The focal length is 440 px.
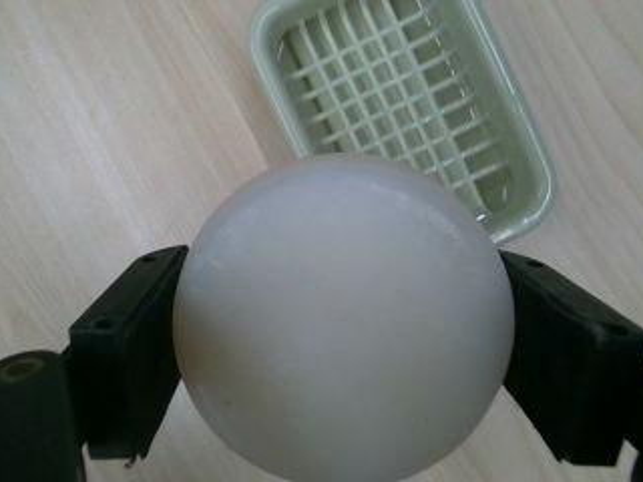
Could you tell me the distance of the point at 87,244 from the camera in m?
0.195

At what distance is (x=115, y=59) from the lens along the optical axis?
0.191 metres

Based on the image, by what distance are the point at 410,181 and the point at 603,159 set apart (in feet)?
0.536

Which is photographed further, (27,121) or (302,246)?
(27,121)

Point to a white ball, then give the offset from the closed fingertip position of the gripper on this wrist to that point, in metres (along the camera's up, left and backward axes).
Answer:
(342, 310), offset (-0.005, -0.003, 0.038)

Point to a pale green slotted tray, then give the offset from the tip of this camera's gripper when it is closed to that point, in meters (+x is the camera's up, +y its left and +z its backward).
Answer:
[517, 151], offset (0.041, -0.074, -0.060)

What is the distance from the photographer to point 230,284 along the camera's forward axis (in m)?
0.076

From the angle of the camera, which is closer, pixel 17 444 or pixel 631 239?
pixel 17 444

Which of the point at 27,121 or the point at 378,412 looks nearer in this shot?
the point at 378,412

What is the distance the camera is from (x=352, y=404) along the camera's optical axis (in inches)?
3.04

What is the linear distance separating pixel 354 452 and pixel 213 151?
0.150m

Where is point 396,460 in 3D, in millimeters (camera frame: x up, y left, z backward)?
(-40, -14, -80)

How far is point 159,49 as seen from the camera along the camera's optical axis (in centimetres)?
19.1

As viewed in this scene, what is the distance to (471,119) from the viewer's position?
18.3cm

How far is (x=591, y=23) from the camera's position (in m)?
0.196

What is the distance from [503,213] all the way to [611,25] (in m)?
0.101

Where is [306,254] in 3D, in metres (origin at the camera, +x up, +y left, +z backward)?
(-0.002, 0.003, -0.074)

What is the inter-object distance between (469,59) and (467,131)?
0.091ft

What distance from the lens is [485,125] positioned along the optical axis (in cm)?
18.2
